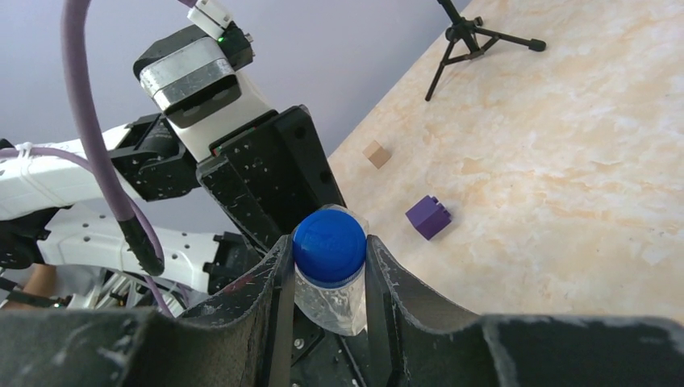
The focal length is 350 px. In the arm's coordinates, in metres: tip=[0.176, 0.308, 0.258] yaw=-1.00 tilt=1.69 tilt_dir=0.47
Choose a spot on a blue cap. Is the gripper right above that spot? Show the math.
Blue cap: pixel (328, 244)
Going straight down, the gripper lands at: (332, 243)
Error right in the image ≈ 0.007 m
Error up in the image ≈ -0.011 m
Image right, in the arm's axes = (cos(yaw), sin(yaw)) = (cos(-1.00), sin(-1.00)) = (0.540, -0.841)
Image up, in the arm's axes = (-sin(yaw), cos(yaw)) = (0.841, 0.540)
Move = error right × image right + error up × image up = 0.007 × (0.540, -0.841) + (-0.011) × (0.841, 0.540) = (-0.005, -0.012) m
Goal = tip + move = (0.176, 0.308) + (-0.005, -0.012) = (0.171, 0.296) m
Distance to move = √((-0.005)² + (-0.012)²) = 0.013 m
Lined up (within 0.02 m)? 0.013 < 0.02, so yes
